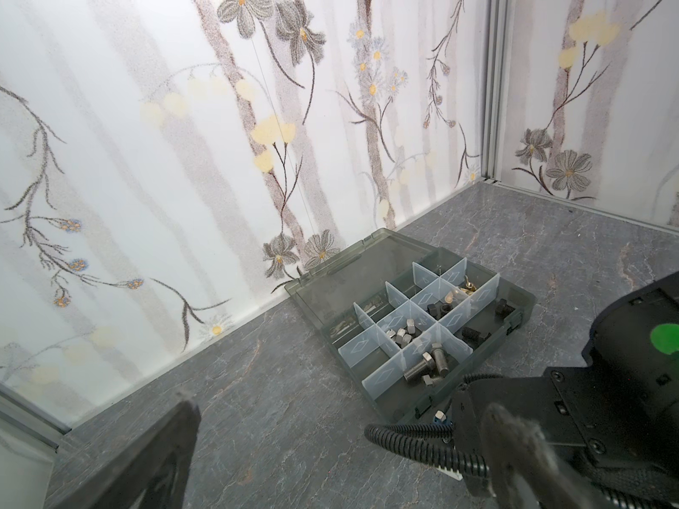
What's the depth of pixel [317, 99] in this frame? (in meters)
~0.552m.
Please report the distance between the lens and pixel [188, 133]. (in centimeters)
~46.3cm.
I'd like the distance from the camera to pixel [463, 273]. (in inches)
~21.0in.
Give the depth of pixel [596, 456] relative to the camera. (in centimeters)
~14.3cm.
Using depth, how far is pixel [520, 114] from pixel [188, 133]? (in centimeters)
~79.1cm.
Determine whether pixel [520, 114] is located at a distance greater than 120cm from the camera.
Nope.
